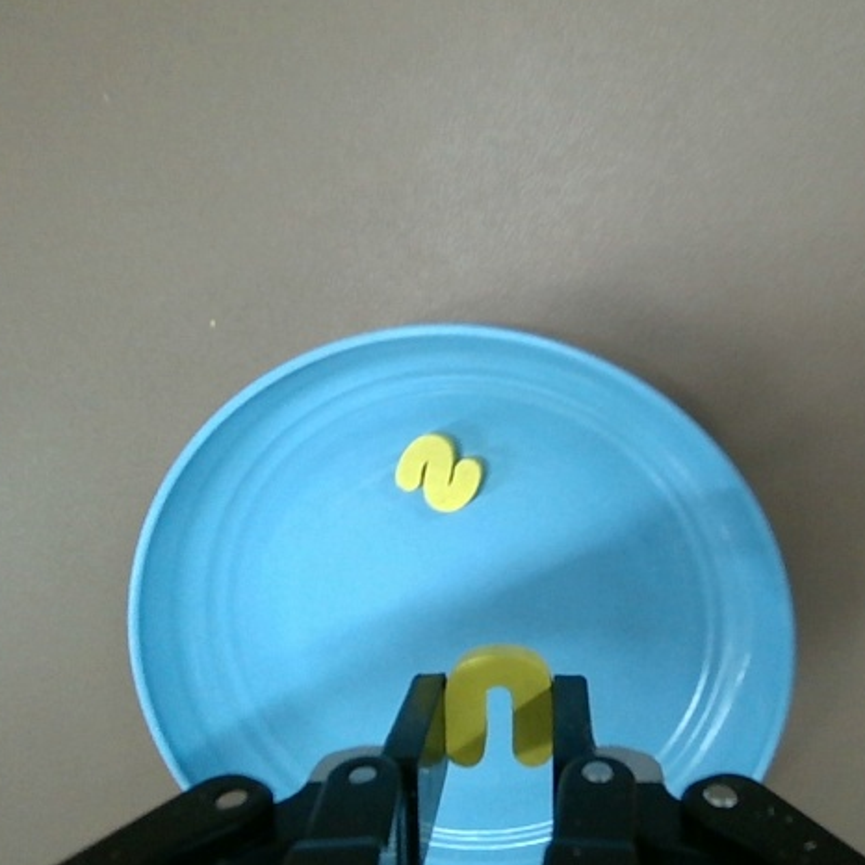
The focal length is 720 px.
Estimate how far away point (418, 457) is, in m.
0.215
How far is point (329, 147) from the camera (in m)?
0.207
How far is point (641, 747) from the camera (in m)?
0.232
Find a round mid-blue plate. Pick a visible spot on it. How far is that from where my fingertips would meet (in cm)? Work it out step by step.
Where the fingertips would meet: at (497, 716), depth ≈ 16.4 cm
Round mid-blue plate: at (299, 583), depth ≈ 22.8 cm
Ahead = object depth - fingertip depth = 22.8 - 16.4 = 6.4 cm
Right of the fingertips ≈ -6.7 cm
Down from the fingertips ≈ -1.8 cm
Distance = √(ahead² + right² + down²) = √(6.4² + (-6.7)² + (-1.8)²) = 9.4 cm
